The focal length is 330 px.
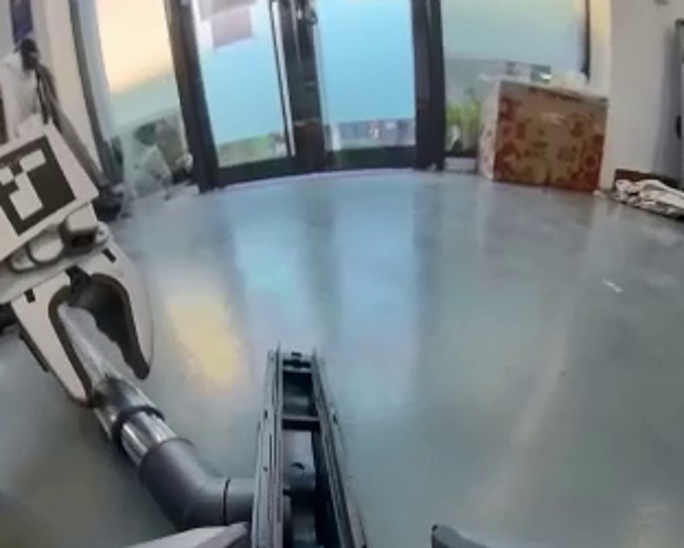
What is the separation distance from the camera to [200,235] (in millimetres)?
977

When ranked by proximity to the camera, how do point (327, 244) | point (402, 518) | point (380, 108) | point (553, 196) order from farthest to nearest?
1. point (380, 108)
2. point (553, 196)
3. point (327, 244)
4. point (402, 518)

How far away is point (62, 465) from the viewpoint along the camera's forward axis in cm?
22.2

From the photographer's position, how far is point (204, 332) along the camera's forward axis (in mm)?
432

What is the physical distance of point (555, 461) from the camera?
0.690ft

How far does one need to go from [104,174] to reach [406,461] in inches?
110.90

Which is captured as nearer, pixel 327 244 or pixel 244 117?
pixel 327 244

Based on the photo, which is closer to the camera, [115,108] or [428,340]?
[428,340]

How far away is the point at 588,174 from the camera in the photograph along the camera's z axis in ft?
5.159

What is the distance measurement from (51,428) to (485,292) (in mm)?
599

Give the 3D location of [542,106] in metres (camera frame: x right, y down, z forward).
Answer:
(0.960, -0.864, 1.505)

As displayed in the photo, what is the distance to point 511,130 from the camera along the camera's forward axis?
1581mm

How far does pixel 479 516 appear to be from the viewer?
17.8 cm

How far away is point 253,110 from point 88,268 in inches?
91.53

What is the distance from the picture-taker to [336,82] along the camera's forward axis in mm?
2088

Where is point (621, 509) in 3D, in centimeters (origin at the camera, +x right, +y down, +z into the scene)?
(20.9, 15.5, 16.0)

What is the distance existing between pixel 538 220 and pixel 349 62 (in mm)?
1674

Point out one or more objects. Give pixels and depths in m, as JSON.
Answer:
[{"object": "box", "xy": [546, 137], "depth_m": 1.555}, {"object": "wand", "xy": [137, 426], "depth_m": 0.204}]
